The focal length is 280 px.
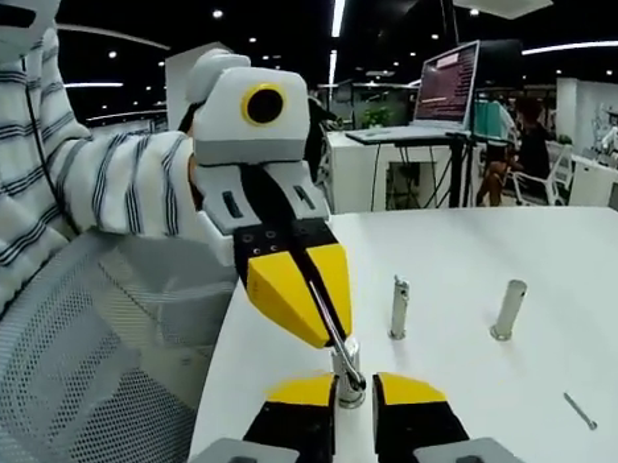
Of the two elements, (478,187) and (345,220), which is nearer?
(345,220)

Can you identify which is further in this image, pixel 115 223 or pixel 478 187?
pixel 478 187

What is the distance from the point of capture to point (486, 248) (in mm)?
401

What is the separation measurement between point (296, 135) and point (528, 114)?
93.03 inches

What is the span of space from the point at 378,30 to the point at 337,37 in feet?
2.368

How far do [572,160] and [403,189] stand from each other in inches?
87.77

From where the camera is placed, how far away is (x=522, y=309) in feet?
0.838

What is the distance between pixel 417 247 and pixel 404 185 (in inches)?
85.33

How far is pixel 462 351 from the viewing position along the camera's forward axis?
22.1cm

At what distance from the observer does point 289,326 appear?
11.6 centimetres

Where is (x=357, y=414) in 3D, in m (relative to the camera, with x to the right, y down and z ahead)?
(0.034, 0.142, 0.182)

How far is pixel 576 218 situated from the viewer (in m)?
0.497

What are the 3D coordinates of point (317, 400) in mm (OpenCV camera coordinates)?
(2, 56, 82)

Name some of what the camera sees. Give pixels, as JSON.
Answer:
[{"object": "mesh chair", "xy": [74, 405]}]

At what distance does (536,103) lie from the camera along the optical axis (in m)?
1.492

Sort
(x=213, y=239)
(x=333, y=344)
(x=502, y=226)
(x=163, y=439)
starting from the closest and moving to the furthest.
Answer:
1. (x=333, y=344)
2. (x=213, y=239)
3. (x=163, y=439)
4. (x=502, y=226)

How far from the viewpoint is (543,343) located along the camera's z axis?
0.199 metres

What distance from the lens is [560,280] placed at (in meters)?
0.286
